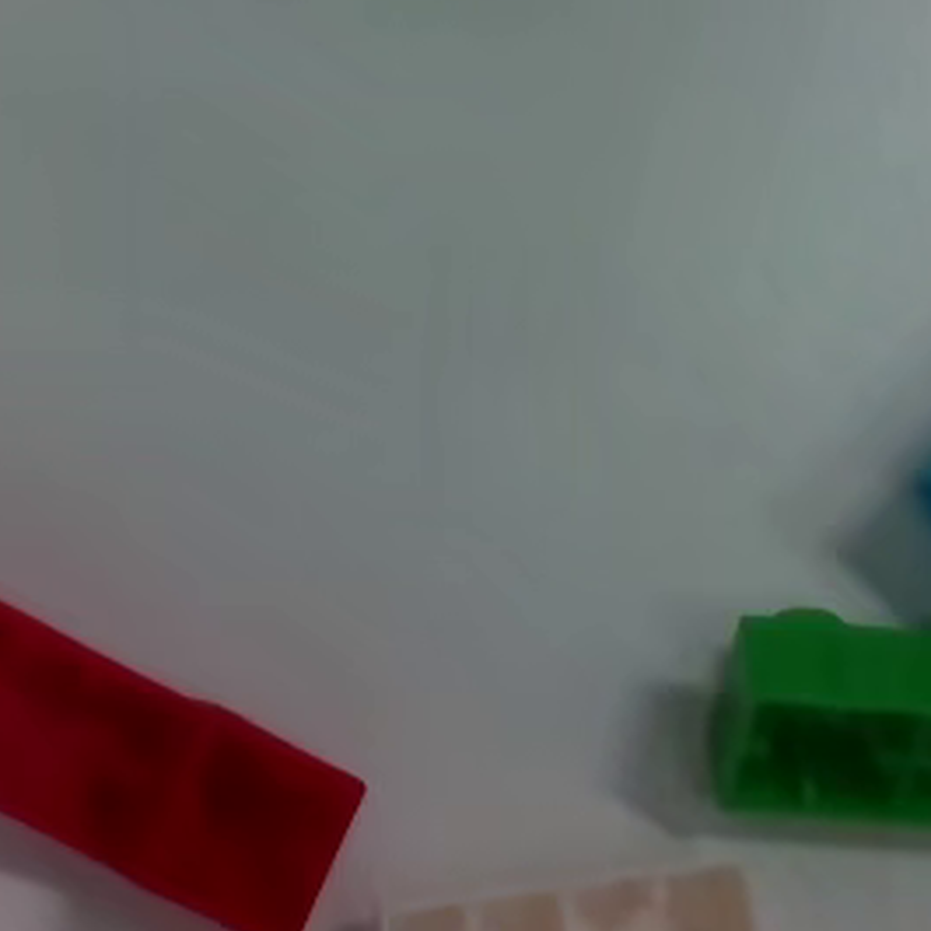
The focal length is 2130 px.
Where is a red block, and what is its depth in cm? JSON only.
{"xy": [68, 747], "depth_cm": 18.2}
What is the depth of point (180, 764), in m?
0.182
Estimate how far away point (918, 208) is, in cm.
20.9
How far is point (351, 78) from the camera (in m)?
0.208
